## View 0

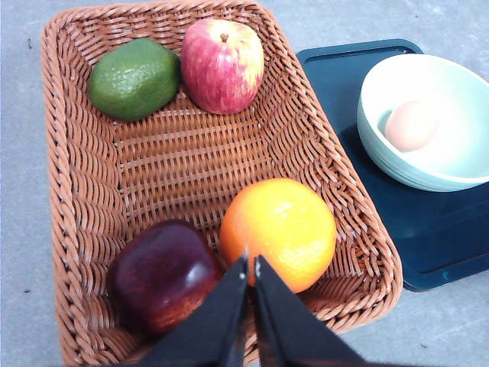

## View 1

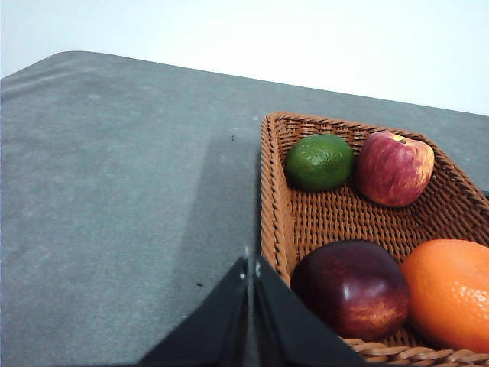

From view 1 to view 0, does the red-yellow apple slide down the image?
No
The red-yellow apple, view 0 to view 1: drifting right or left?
Right
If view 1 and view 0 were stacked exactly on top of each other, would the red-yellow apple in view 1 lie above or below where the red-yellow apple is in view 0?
Below
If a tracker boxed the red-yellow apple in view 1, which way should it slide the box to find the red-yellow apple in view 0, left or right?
Left
